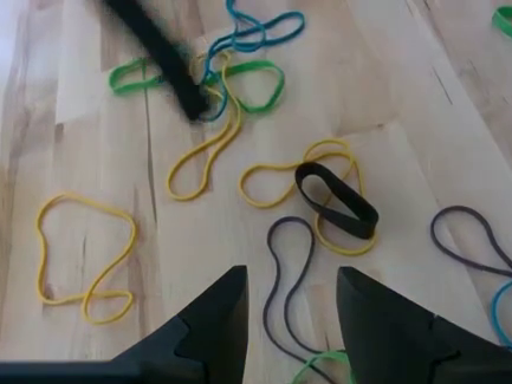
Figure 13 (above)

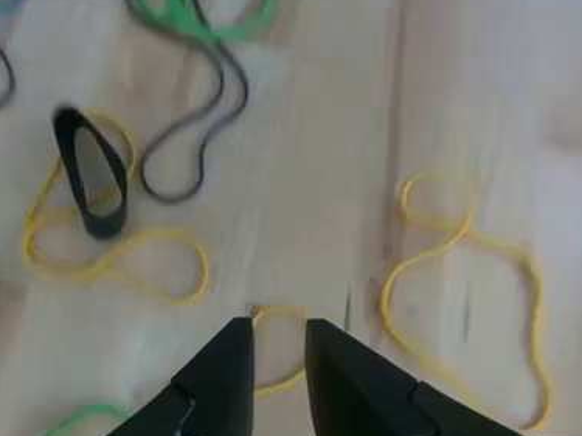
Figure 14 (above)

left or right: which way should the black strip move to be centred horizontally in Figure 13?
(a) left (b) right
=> a
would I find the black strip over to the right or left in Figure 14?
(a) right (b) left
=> b
